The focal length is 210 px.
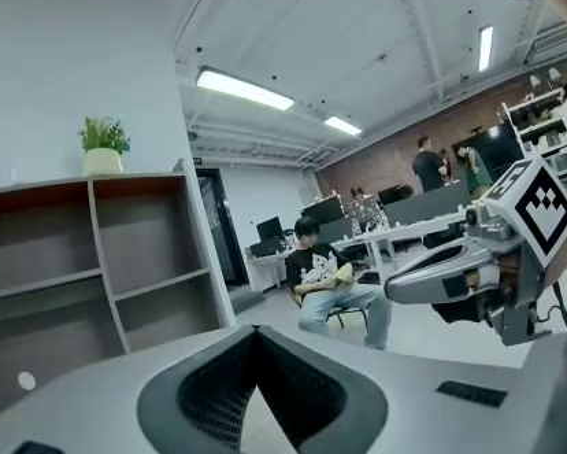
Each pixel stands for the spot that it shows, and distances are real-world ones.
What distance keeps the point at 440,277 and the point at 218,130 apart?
10.288 feet

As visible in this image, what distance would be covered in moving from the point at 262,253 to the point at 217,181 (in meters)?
1.609

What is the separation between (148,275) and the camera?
19.98 inches

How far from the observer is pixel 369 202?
2435mm

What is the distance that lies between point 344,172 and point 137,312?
5414mm

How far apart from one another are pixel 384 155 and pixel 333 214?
318.9 centimetres

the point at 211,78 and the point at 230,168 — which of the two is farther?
the point at 230,168

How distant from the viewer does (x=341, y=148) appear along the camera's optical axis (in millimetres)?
5006

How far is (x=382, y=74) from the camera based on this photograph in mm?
2661

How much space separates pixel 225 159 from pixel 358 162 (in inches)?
129.84

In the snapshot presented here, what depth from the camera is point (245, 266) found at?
3668mm

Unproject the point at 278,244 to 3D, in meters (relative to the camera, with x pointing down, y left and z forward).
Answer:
(0.278, 0.073, 3.214)

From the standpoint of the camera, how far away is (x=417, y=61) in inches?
94.80

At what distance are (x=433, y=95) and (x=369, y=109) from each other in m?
1.658

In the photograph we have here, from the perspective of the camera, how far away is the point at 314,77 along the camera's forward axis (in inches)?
96.15

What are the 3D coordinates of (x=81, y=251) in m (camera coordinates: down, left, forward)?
(0.069, 0.519, 0.392)

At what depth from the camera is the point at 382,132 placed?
4.548m

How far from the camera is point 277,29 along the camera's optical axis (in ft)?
5.055

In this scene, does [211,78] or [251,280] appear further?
[251,280]

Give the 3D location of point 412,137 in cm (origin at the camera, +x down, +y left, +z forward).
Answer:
(-201.8, -302.1, 420.4)

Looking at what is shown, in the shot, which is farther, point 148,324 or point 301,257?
point 301,257

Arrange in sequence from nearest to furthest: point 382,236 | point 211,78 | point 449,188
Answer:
1. point 211,78
2. point 449,188
3. point 382,236

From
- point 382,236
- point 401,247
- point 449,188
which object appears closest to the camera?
point 449,188
